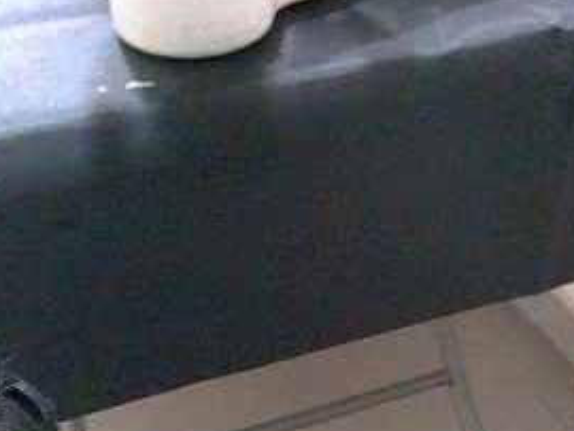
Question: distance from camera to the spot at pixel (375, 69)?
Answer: 0.28 m.

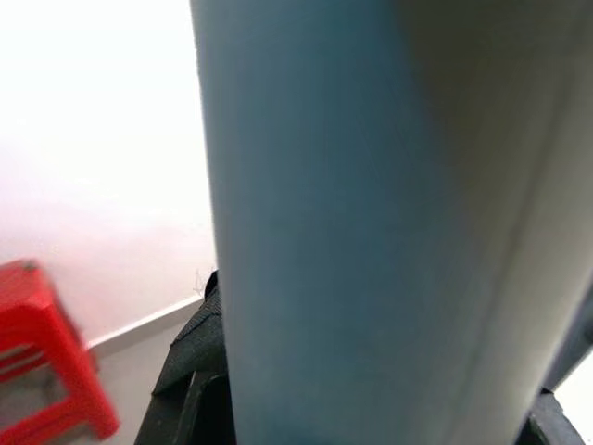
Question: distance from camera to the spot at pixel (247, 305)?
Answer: 0.05 m.

